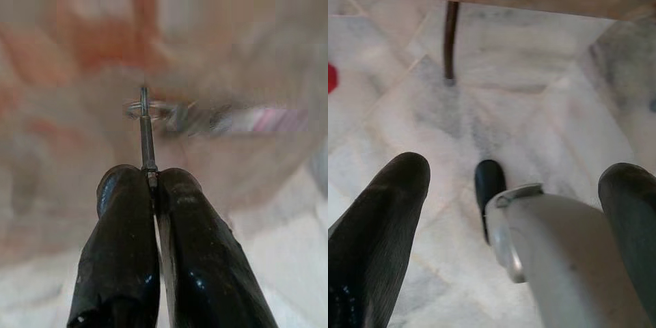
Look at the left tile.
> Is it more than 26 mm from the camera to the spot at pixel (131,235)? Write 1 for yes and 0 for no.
1
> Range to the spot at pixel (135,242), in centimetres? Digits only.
5.9
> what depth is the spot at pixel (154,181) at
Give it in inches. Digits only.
3.6
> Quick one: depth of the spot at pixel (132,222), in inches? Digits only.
2.5
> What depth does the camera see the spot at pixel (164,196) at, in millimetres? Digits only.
79
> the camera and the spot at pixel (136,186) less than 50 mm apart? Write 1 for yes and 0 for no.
0
